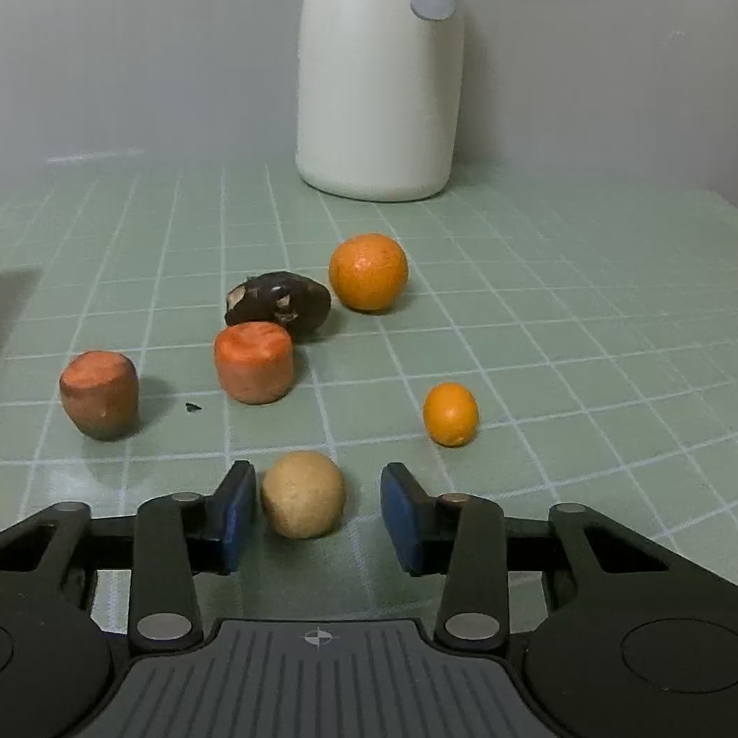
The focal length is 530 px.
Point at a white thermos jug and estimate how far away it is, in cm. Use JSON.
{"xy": [379, 22], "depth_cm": 29.6}
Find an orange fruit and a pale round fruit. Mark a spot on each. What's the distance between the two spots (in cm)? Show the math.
Orange fruit: at (367, 270), depth ≈ 23.5 cm
Pale round fruit: at (301, 489), depth ≈ 14.2 cm
Difference across the image ≈ 7.9 cm
Depth difference = 23.5 - 14.2 = 9.3 cm
Straight-line distance = √(difference across the image² + depth difference²) = √(7.9² + 9.3²) = 12.2 cm
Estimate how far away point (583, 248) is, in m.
0.332
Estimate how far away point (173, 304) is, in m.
0.256
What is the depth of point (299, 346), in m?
0.230
